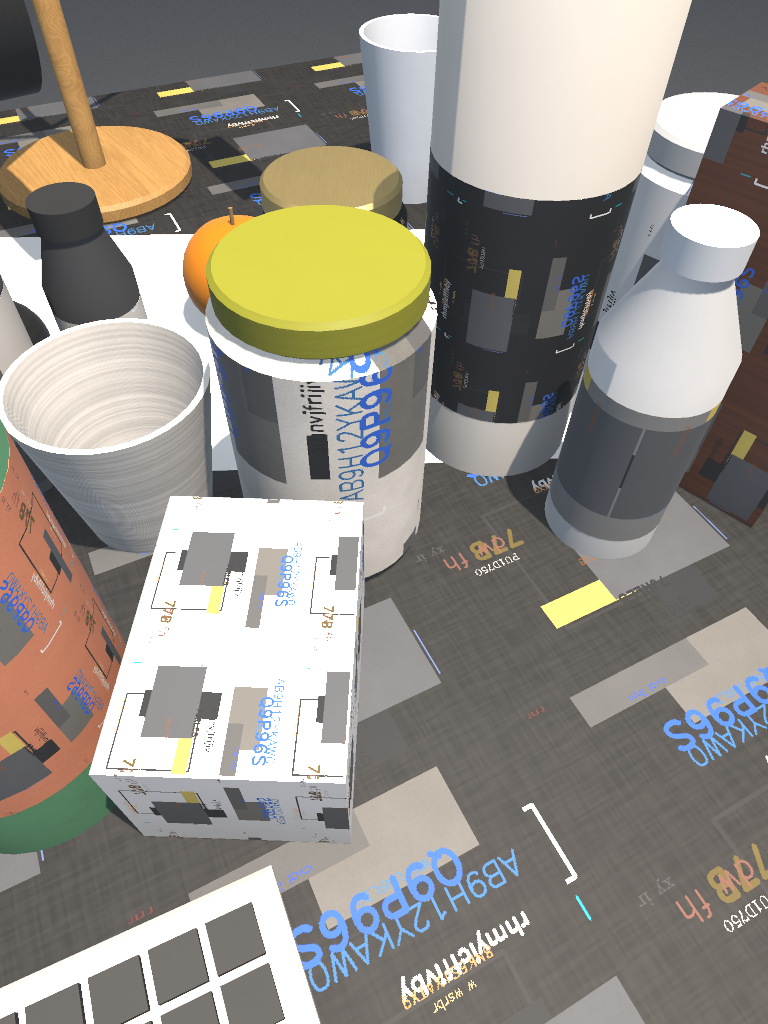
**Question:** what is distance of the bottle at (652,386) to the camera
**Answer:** About 26.8 centimeters.

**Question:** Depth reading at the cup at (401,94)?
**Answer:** About 50.4 centimeters.

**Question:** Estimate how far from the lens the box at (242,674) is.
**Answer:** About 23.4 centimeters.

